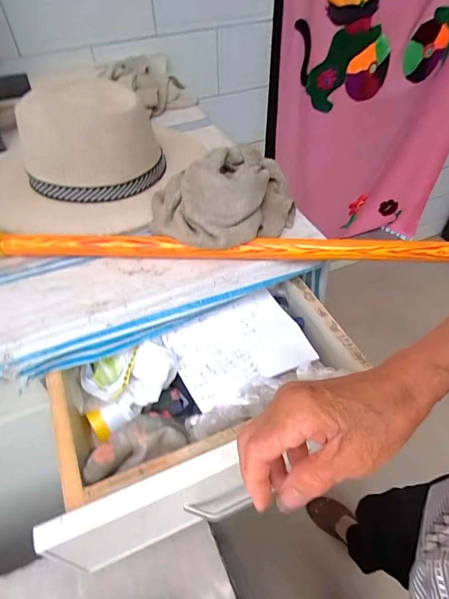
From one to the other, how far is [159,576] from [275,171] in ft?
1.732

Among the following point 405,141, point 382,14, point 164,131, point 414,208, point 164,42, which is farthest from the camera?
point 414,208

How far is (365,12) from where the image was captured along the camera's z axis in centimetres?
93.7

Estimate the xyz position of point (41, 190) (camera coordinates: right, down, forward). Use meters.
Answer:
(-0.258, -0.153, 0.543)

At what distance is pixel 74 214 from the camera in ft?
1.689

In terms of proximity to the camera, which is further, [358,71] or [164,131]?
[358,71]

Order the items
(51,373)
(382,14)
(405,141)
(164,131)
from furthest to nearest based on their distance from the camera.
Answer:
(405,141), (382,14), (164,131), (51,373)

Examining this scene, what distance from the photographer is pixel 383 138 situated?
1.291 metres

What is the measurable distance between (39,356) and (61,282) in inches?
3.78

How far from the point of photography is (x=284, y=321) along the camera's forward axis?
0.463 metres

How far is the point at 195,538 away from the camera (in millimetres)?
474

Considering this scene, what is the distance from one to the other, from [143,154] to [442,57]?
3.425ft

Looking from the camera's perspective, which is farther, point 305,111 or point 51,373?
point 305,111

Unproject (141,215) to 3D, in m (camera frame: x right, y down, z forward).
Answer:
(-0.110, -0.110, 0.509)

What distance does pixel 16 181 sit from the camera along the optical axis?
1.972 feet

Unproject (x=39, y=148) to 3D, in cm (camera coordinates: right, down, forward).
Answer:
(-24.8, -20.1, 51.7)

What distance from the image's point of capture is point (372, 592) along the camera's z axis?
928mm

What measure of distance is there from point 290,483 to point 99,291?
298 millimetres

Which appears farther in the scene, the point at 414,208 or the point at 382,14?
the point at 414,208

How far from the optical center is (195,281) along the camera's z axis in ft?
1.458

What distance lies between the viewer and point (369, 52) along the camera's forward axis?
101.1cm

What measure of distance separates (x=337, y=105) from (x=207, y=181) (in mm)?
863

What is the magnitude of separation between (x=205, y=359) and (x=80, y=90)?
1.289 ft
